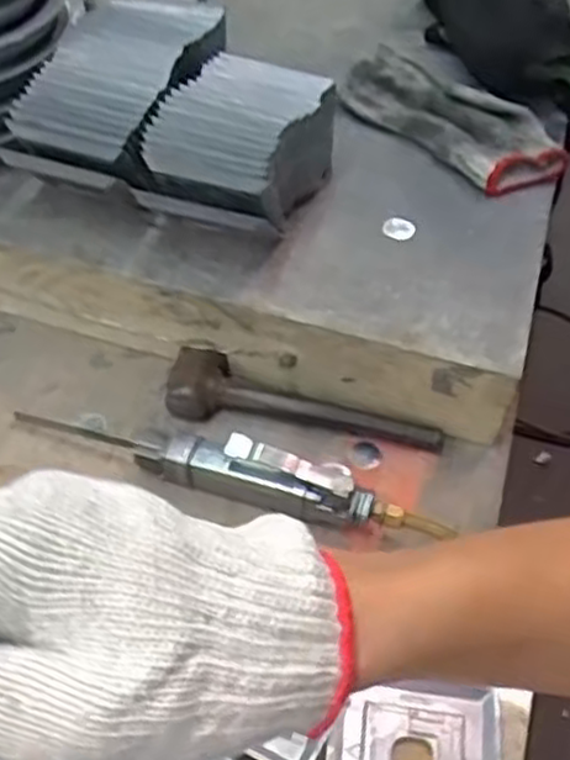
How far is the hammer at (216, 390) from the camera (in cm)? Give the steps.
Edge pixels: (164, 397), (445, 434)
Physical size parallel to the image plane ≈ 19.8 cm
Size in the image = sqrt((445 - 164)^2 + (434 - 397)^2) = 283 px
Focal length ≈ 880 px
Distance = focal length * physical size / size in the image = 880 * 19.8 / 283 = 61.6 cm
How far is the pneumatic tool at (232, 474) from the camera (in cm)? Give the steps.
Edge pixels: (16, 411), (446, 538)
Physical size parallel to the image plane ≈ 28.9 cm
Size in the image = sqrt((446 - 16)^2 + (538 - 411)^2) = 448 px
Distance = focal length * physical size / size in the image = 880 * 28.9 / 448 = 56.8 cm
